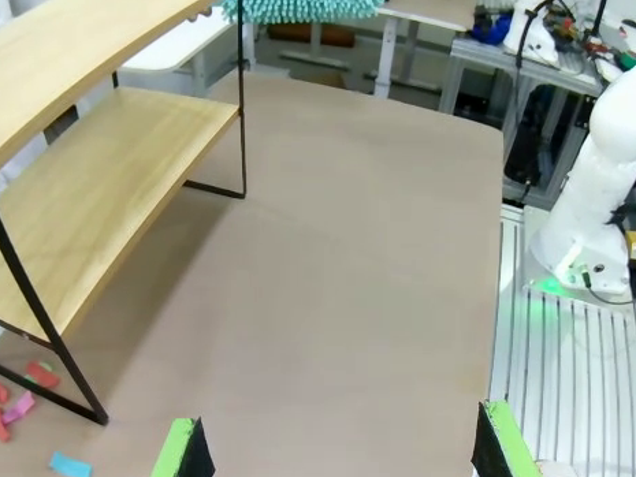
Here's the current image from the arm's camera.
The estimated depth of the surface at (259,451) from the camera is 48.1 centimetres.
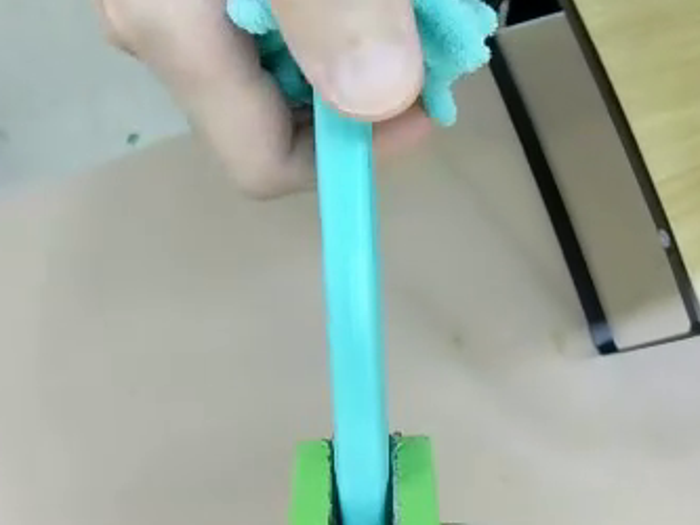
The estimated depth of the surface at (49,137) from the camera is 150.4 centimetres.
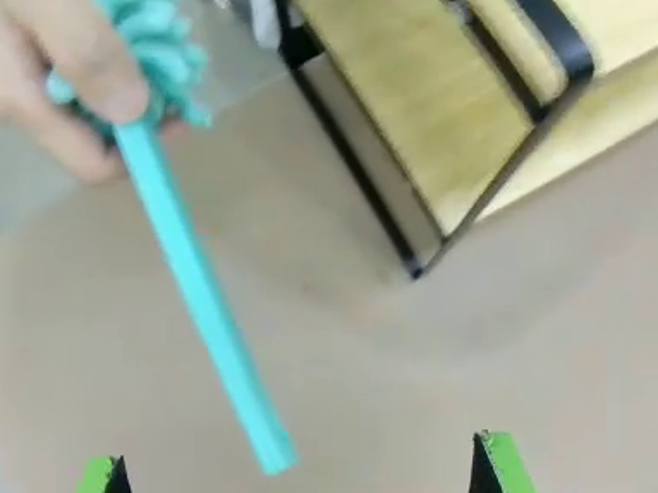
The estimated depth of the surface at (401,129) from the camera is 33.7 centimetres.
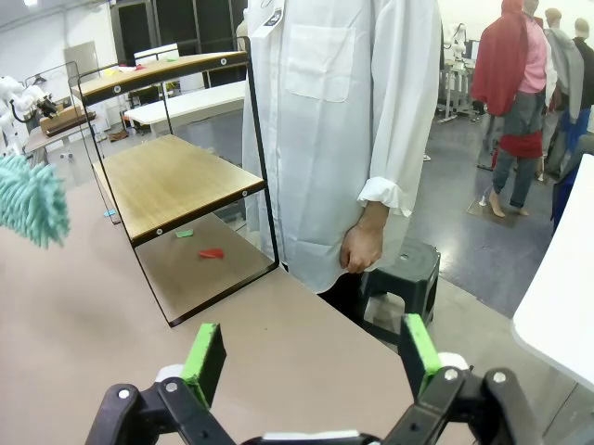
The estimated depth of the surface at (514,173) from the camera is 230.8 centimetres.
